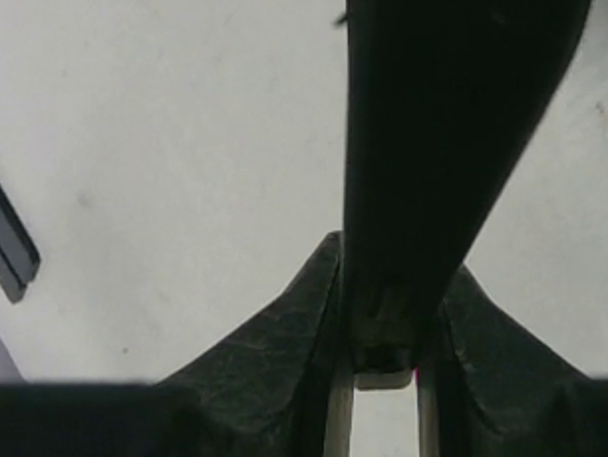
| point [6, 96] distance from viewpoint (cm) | 60.1 |
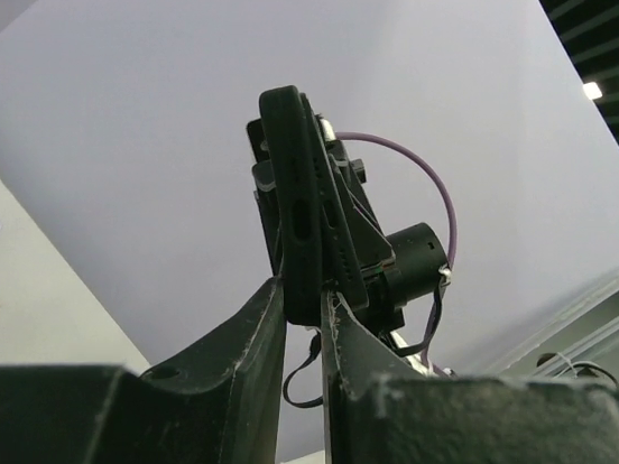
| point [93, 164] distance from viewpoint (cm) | 77.9 |
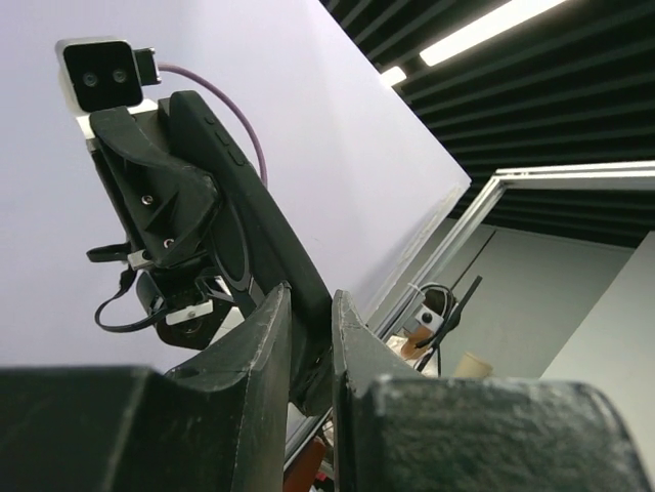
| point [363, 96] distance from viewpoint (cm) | 87.5 |
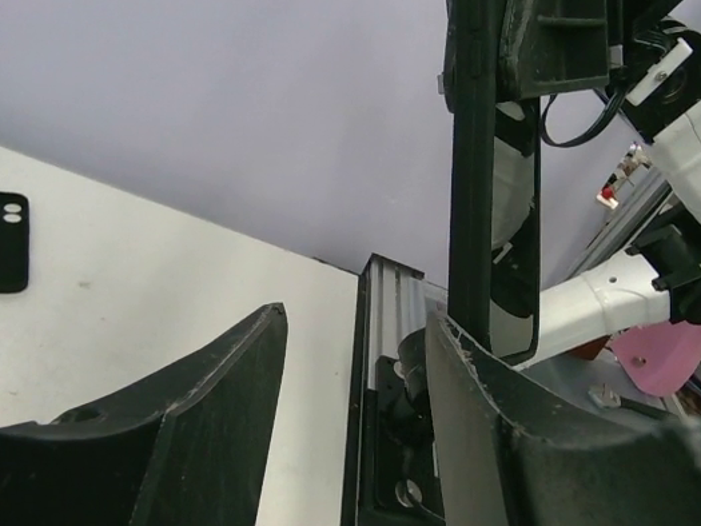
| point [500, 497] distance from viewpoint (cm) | 6.2 |
